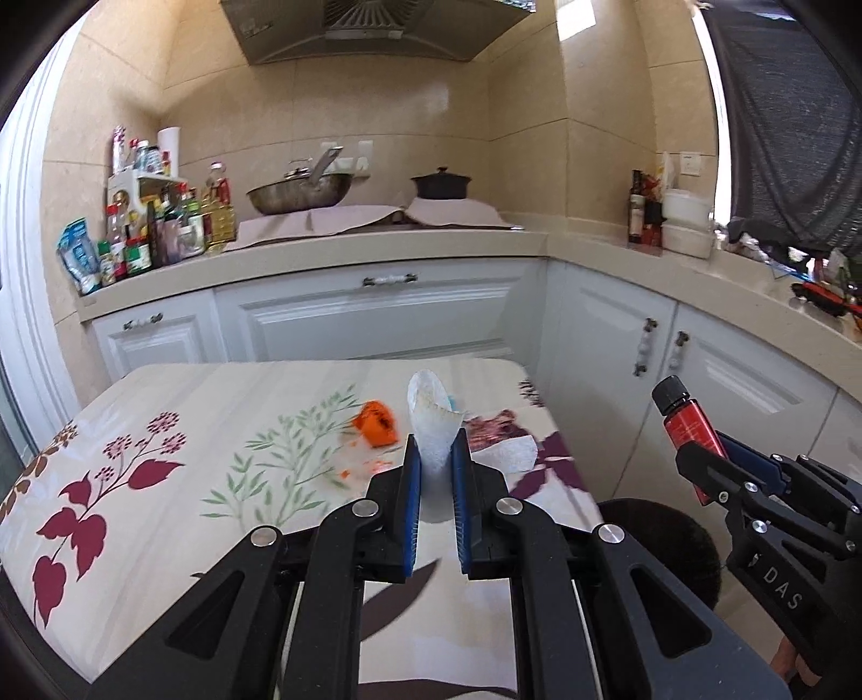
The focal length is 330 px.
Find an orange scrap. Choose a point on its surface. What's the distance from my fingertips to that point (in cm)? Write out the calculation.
Where the fingertips would meet: at (434, 447), depth ≈ 13.1 cm
Orange scrap: at (375, 421), depth ≈ 30.9 cm
Forward = object depth - fingertip depth = 30.9 - 13.1 = 17.8 cm
Right of the fingertips ≈ -5.7 cm
Down from the fingertips ≈ 2.3 cm
Total distance = √(forward² + right² + down²) = √(17.8² + (-5.7)² + 2.3²) = 18.8 cm
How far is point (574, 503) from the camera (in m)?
0.248
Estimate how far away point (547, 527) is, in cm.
6.6
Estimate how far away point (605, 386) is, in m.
0.674
